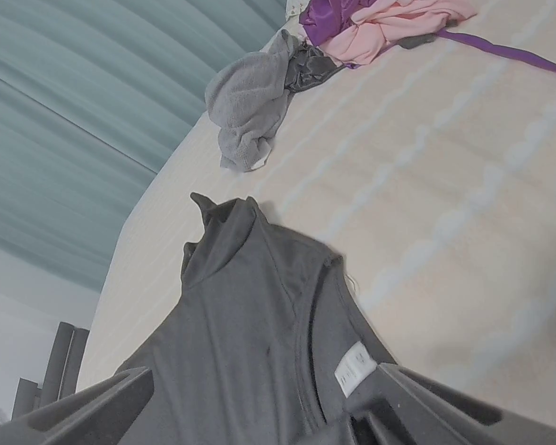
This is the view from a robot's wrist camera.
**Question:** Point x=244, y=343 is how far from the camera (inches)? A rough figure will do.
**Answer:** 9 inches

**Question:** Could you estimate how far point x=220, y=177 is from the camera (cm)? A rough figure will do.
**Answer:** 49 centimetres

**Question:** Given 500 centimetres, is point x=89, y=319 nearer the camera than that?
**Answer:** yes

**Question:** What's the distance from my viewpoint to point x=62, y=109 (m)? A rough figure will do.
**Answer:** 1.15 metres

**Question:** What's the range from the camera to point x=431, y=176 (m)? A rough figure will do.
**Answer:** 0.18 metres

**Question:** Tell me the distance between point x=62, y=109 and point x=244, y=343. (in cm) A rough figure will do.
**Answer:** 183 centimetres

